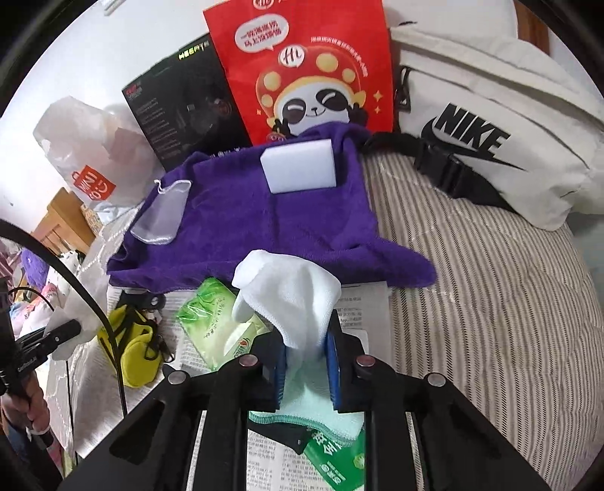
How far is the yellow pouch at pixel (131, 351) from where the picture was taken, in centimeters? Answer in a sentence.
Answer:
The camera is separated from the yellow pouch at pixel (131, 351) by 15.7 centimeters.
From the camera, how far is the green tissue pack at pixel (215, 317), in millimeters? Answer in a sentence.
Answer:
Relative to the camera, the green tissue pack at pixel (215, 317) sits at a depth of 169 millimeters.
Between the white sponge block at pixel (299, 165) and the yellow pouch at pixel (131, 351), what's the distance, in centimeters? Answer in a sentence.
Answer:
From the white sponge block at pixel (299, 165) to the yellow pouch at pixel (131, 351) it is 26.0 centimeters.
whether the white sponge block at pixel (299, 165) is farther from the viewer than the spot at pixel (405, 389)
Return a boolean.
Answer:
true
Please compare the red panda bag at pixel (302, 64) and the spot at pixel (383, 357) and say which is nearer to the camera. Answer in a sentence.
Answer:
The red panda bag at pixel (302, 64) and the spot at pixel (383, 357) differ in depth, and the closer of them is the spot at pixel (383, 357).
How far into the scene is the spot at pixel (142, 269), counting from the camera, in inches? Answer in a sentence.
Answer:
The estimated depth of the spot at pixel (142, 269) from the camera is 8.4 inches.
